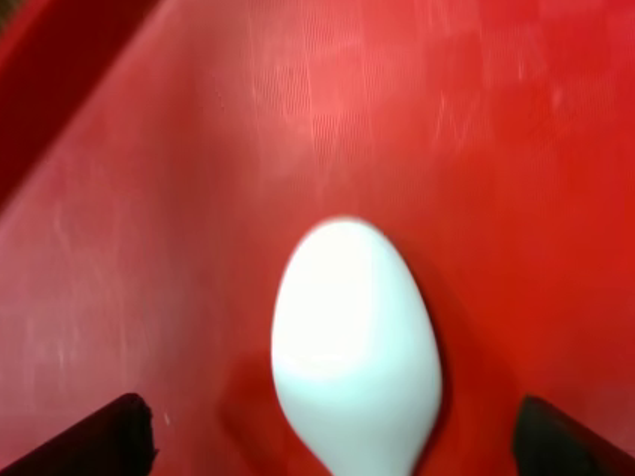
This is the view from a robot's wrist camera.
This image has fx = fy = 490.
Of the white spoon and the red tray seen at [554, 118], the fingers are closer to the white spoon.
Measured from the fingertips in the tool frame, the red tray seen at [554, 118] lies 1.8 inches right, 2.0 inches up and 1.3 inches forward.
